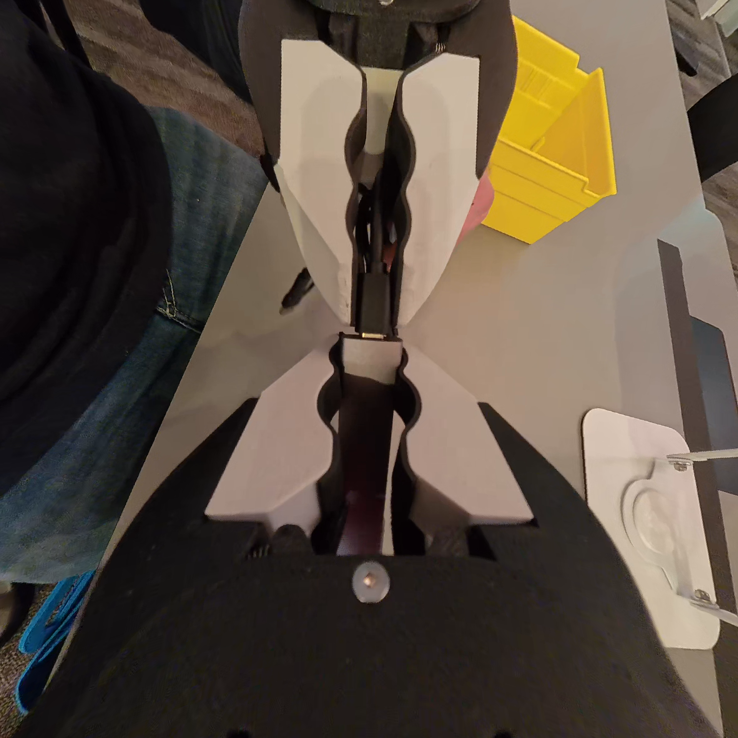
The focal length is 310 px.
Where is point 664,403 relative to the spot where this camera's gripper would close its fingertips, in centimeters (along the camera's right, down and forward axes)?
(38.6, 5.9, 25.2)

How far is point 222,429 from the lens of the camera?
0.083 m

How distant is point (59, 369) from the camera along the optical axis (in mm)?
227

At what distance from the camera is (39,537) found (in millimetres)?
235

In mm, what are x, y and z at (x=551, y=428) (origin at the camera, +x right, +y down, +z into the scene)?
(201, 66, 340)

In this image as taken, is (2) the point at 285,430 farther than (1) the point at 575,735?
Yes

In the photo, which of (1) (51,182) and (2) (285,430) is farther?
(1) (51,182)

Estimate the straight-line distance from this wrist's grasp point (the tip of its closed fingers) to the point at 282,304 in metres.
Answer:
0.165

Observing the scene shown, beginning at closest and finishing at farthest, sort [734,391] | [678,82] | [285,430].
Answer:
[285,430] < [734,391] < [678,82]

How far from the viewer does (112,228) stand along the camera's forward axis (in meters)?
0.243

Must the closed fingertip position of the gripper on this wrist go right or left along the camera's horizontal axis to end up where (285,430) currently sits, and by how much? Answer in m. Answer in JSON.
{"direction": "left", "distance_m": 0.023}

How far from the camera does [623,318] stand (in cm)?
42.7

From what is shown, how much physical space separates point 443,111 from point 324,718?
0.146 metres

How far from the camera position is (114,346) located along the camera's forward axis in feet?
0.824

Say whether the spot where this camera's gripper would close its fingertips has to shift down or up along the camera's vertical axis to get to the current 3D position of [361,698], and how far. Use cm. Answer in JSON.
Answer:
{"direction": "down", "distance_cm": 5.6}

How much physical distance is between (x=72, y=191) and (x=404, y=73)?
0.780 feet

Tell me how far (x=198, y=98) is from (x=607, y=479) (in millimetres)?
1662

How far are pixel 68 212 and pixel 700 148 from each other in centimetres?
137.3

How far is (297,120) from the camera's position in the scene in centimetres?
9.8

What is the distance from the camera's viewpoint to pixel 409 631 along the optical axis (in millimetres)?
44

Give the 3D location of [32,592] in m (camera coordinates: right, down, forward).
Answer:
(-0.732, 0.487, 0.674)

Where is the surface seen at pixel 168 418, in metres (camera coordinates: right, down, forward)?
(-0.153, 0.038, 0.236)

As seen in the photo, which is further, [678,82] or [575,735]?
[678,82]

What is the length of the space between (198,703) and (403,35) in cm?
17.4

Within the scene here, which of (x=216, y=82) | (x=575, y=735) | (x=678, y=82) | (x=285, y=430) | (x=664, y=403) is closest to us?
(x=575, y=735)

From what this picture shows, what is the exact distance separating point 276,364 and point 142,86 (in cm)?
148.2

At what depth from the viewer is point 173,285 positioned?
0.945 feet
